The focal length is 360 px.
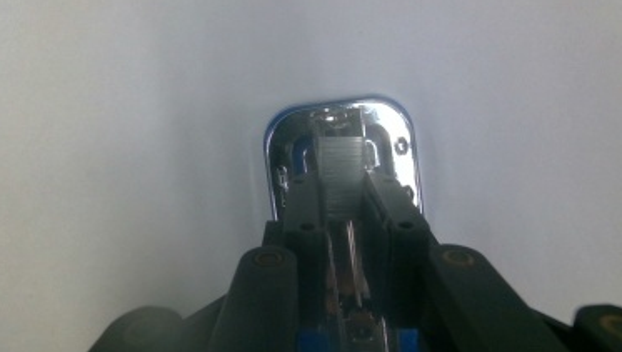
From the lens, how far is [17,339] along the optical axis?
159 mm

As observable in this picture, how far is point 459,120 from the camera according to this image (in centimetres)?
14.5

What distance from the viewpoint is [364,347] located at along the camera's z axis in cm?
9.7

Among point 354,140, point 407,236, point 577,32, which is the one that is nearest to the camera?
point 407,236

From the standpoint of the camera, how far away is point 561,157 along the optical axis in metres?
0.143

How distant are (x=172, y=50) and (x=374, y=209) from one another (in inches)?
4.49

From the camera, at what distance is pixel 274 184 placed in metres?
0.142

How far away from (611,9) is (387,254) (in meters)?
0.143

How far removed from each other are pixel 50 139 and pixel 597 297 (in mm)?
236

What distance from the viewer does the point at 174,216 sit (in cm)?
15.2

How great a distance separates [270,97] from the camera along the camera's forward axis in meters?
0.148

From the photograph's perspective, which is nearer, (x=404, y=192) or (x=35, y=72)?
(x=404, y=192)

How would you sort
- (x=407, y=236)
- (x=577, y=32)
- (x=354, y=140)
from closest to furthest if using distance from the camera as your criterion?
(x=407, y=236), (x=354, y=140), (x=577, y=32)

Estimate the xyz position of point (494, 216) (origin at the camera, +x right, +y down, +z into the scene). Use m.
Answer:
(0.073, 0.016, 0.145)

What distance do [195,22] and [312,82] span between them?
0.054 metres

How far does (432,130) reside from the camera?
0.145 meters

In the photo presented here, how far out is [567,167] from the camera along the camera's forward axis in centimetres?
14.3

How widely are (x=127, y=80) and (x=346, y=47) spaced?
0.092 m

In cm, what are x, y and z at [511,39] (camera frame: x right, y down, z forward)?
(7.8, -5.4, 14.2)

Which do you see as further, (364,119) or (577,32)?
(577,32)

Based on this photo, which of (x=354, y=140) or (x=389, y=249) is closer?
(x=389, y=249)

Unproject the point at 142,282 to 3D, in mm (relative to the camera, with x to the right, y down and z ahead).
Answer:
(-73, 46, 154)
